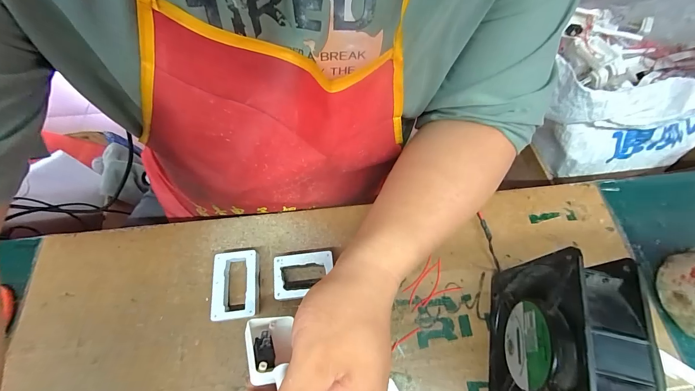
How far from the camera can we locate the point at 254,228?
315 mm

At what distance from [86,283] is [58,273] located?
1.24 inches

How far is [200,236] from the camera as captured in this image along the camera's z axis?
12.28 inches

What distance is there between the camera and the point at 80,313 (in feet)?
0.92

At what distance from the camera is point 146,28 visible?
188 mm

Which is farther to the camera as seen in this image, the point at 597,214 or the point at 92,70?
the point at 597,214

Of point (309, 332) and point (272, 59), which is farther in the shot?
point (272, 59)

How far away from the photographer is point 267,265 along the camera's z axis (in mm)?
301

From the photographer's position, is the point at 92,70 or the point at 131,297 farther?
the point at 131,297

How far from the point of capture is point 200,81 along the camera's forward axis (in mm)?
220

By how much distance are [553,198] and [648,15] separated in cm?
50.7

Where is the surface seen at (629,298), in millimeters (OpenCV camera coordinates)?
(173, 63, 181)

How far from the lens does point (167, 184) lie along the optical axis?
1.239ft

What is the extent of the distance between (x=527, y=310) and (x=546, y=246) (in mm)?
113

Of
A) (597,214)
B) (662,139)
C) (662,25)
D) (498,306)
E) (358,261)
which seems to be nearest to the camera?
(358,261)

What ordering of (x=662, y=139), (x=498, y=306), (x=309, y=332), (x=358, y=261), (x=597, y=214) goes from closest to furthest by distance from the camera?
(x=309, y=332) < (x=358, y=261) < (x=498, y=306) < (x=597, y=214) < (x=662, y=139)

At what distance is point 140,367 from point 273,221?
0.17 m

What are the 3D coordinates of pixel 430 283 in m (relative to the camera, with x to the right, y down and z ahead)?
(0.083, 0.087, 0.293)

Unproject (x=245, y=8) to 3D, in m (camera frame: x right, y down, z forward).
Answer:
(-0.065, -0.119, 0.188)

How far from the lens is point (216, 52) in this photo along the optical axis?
0.21m

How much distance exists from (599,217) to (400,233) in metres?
0.25

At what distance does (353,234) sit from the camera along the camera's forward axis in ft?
1.03

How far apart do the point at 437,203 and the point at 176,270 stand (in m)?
0.26
